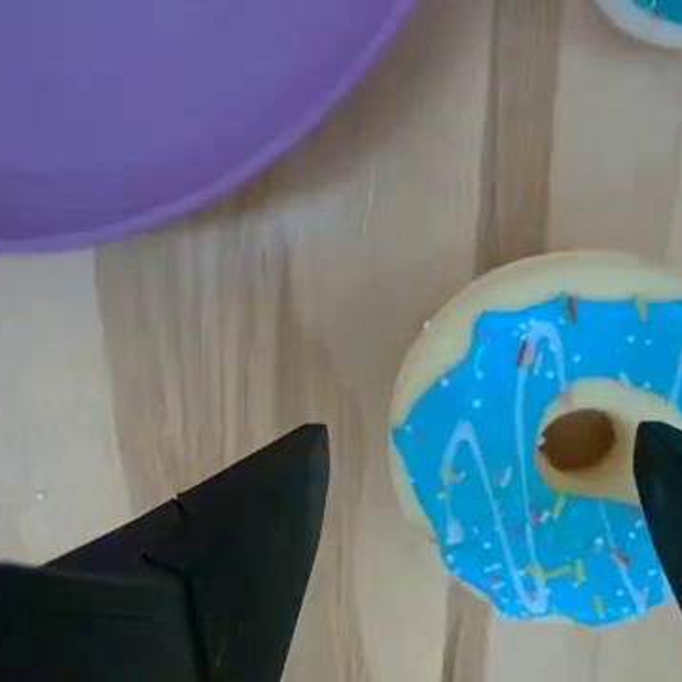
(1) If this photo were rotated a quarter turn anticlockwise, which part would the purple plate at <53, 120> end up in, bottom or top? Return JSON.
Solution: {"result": "bottom"}
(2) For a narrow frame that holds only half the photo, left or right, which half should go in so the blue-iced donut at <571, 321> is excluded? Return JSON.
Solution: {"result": "left"}
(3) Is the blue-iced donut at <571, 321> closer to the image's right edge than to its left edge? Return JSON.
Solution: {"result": "yes"}
